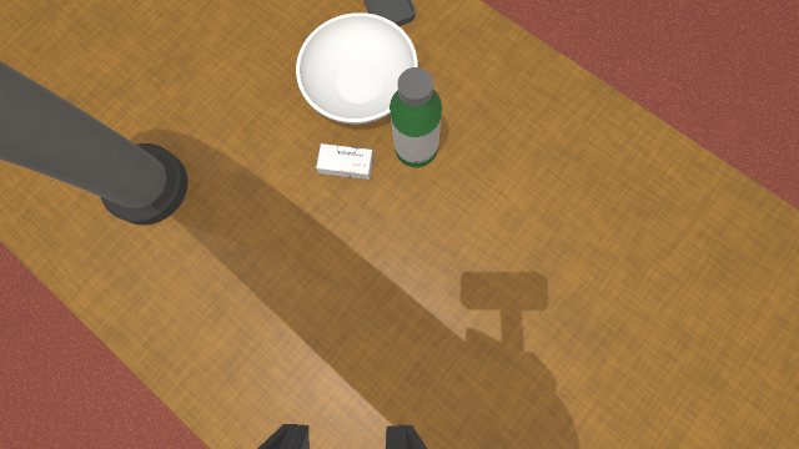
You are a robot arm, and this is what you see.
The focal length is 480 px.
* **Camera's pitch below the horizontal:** 76°
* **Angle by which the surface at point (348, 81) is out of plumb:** 90°
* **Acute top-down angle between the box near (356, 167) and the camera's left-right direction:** 8°
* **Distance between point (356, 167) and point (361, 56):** 144 millimetres
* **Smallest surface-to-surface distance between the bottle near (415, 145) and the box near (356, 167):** 24 millimetres
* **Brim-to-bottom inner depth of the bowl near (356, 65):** 33 millimetres
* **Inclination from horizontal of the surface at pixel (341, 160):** 0°
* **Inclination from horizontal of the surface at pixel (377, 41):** 36°
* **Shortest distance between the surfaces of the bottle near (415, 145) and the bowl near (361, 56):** 13 millimetres
